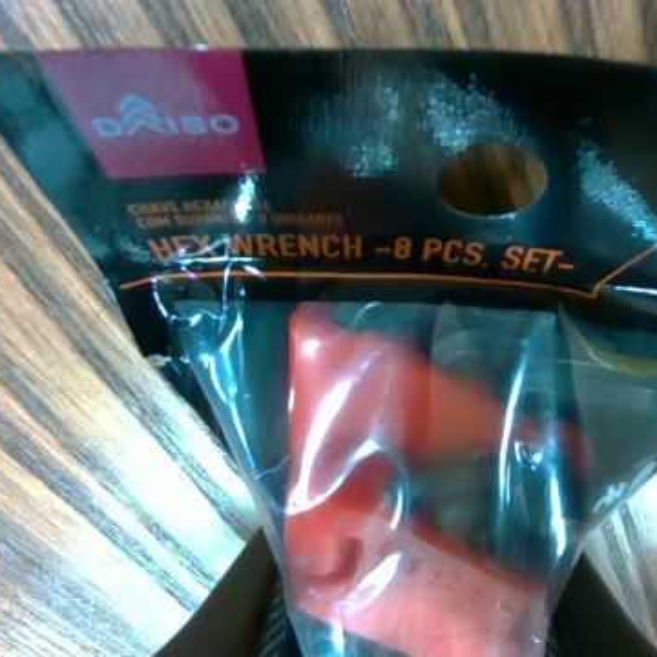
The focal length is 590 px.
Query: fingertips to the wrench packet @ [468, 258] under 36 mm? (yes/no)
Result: No
